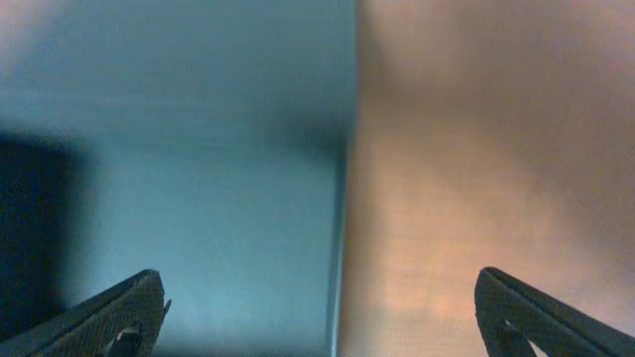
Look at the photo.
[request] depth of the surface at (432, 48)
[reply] 0.249 meters.
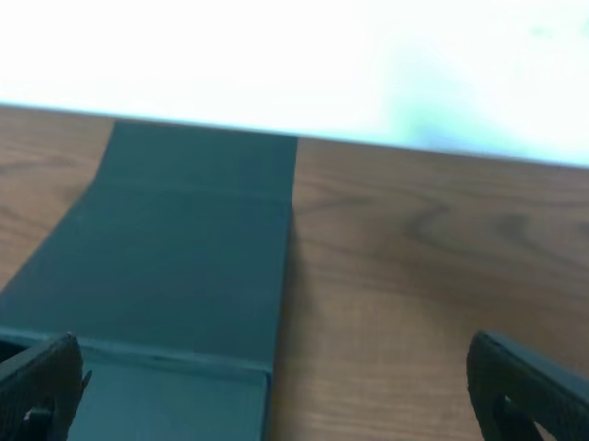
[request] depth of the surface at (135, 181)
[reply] 0.394 meters.
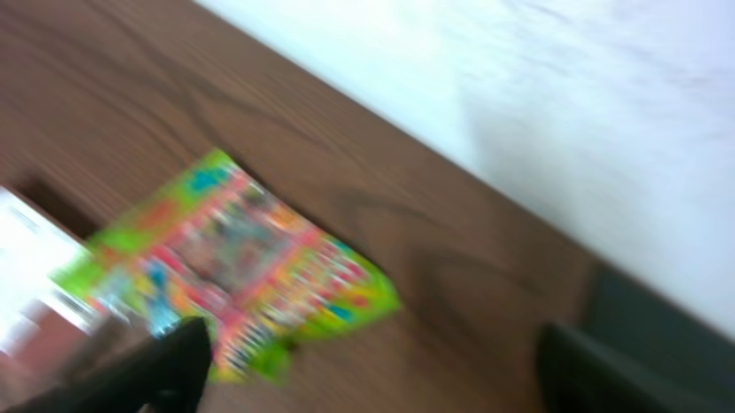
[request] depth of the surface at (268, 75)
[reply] 0.380 meters.
